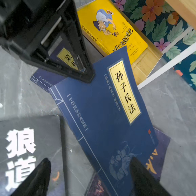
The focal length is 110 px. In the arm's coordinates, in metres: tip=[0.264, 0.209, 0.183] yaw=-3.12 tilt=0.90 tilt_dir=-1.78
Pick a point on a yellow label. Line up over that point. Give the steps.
Yellow label: at (125, 92)
Spot straight below the gripper: (65, 154)
Gap right in the image ≈ 0.073 m
Gap up in the image ≈ 0.088 m
Image right, in the arm's axes = (cos(yaw), sin(yaw)) = (cos(-3.12), sin(-3.12)) = (-1.000, -0.022)
Image up, in the arm's axes = (-sin(yaw), cos(yaw)) = (0.022, -1.000)
Move = gap right × image right + gap up × image up = 0.073 × (-1.000, -0.022) + 0.088 × (0.022, -1.000) = (-0.071, -0.090) m
Target = tip + move = (0.264, 0.209) + (-0.071, -0.090) = (0.193, 0.119) m
Distance to move = √((-0.071)² + (-0.090)²) = 0.115 m
Lined up to begin with (within 0.02 m)? 0.115 ≥ 0.02, so no
